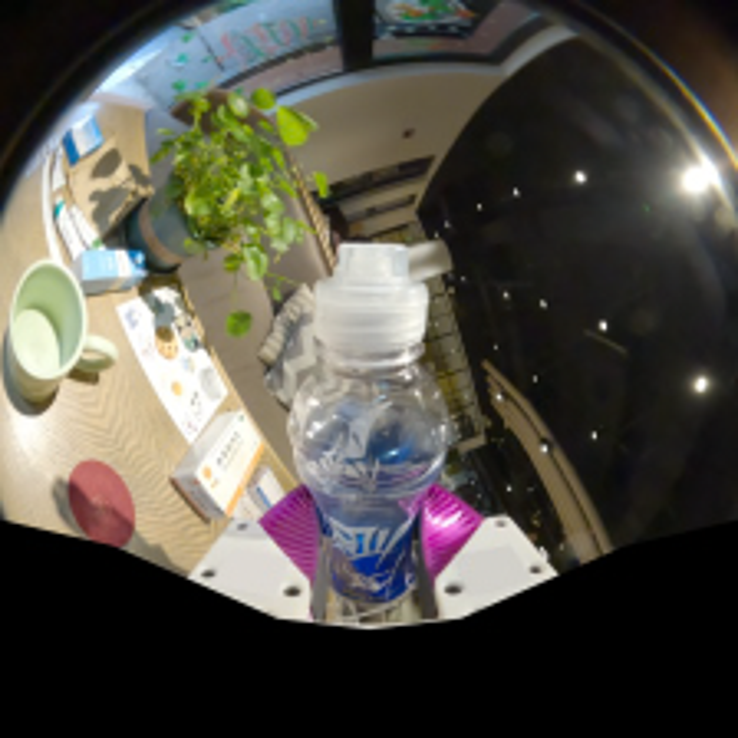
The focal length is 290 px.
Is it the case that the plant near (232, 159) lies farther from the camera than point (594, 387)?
No
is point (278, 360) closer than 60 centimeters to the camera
No
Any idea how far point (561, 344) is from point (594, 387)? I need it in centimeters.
About 68.6 centimeters
